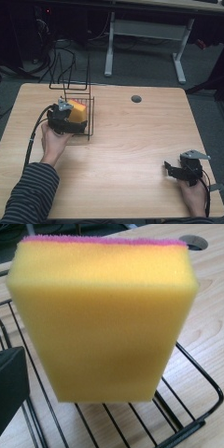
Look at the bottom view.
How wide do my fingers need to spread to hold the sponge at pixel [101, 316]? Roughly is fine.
approximately 7 centimetres
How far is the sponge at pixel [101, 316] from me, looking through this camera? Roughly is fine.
approximately 9 centimetres
